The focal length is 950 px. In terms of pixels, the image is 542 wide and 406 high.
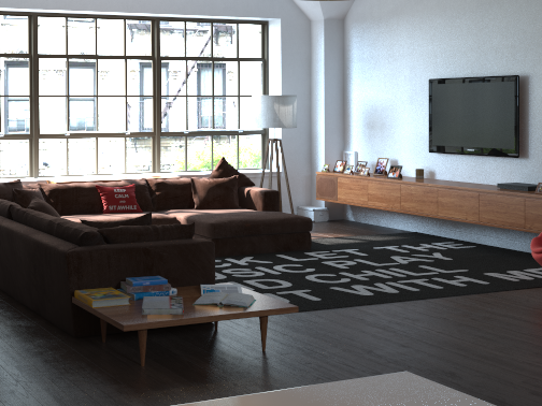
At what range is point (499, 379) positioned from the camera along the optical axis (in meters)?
5.26

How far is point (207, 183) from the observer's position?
10334 mm

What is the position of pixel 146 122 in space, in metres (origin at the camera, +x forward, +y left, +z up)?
(11.57, 1.52, 0.98)

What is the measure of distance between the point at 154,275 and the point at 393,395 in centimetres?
428

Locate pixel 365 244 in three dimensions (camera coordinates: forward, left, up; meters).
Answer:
(10.13, -0.96, -0.42)

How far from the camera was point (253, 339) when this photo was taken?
600 cm

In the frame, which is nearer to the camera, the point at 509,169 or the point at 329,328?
the point at 329,328

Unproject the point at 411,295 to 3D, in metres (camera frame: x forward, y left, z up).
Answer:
(7.44, -1.04, -0.69)

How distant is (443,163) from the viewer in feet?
35.2

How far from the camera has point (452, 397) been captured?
1978 mm

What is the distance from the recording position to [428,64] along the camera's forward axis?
35.6 feet

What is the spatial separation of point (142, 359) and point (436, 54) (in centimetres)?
646

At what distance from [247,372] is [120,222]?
1741 mm

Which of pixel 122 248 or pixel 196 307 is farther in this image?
pixel 122 248

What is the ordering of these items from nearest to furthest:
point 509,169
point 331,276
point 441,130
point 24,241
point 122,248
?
1. point 122,248
2. point 24,241
3. point 331,276
4. point 509,169
5. point 441,130

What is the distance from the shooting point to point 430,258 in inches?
365

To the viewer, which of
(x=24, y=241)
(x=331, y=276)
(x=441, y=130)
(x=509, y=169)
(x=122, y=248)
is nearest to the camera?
(x=122, y=248)

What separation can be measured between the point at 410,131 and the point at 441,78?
854 mm

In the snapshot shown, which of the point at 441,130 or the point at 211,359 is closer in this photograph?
the point at 211,359

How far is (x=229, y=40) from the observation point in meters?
12.1

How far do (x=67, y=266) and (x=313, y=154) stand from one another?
22.5ft

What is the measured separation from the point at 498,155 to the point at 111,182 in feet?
13.1

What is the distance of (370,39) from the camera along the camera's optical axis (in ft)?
38.4
